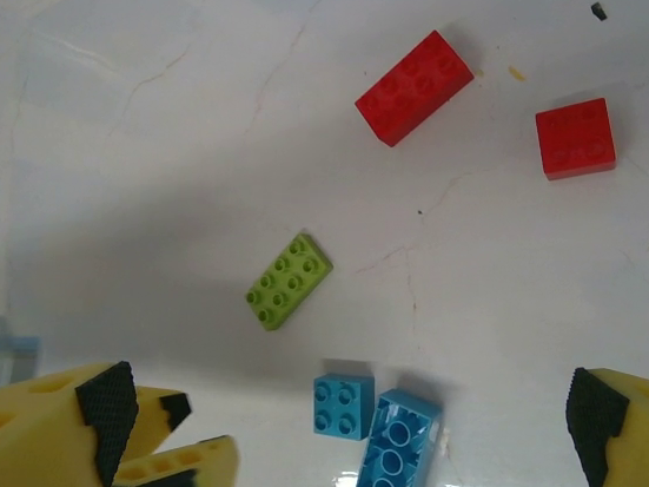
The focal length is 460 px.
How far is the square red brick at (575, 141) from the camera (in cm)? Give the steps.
Actual span ≈ 3.4 cm
Edge pixels: (569, 105), (581, 174)
Apparent span = √((581 − 569)² + (174 − 105)²) = 70 px
Distance from the camera = focal length × actual span ÷ apparent span = 460 × 3.4 ÷ 70 = 22.3 cm
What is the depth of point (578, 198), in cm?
23.4
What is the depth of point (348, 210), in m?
0.300
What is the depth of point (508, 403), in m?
0.240
